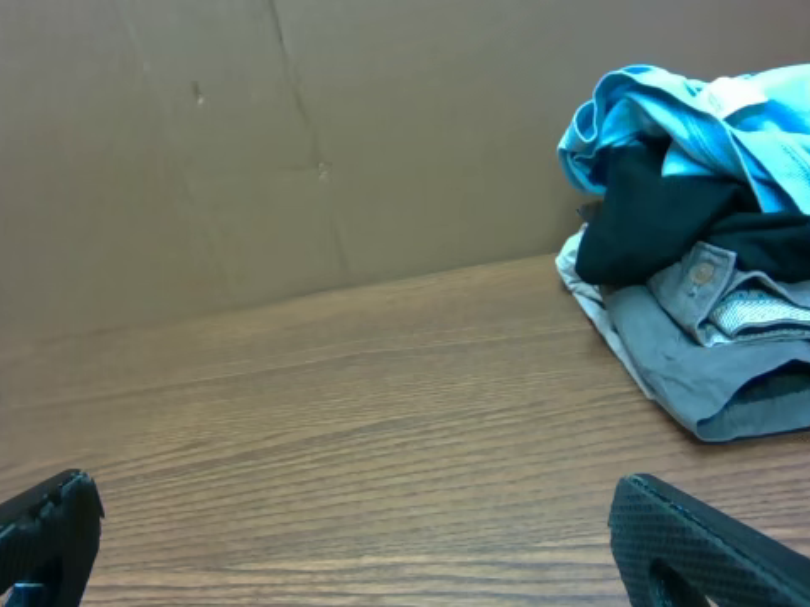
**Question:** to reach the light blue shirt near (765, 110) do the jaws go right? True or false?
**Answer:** True.

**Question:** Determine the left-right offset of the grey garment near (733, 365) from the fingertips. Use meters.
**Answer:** 0.214 m right.

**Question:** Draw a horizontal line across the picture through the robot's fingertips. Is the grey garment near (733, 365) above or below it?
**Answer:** Above.

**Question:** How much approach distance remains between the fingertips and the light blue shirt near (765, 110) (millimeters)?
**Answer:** Approximately 283 mm.

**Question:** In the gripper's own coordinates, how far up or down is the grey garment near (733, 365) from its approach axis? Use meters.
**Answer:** 0.090 m down.

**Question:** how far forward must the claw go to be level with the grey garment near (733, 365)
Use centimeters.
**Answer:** Approximately 19.6 cm.

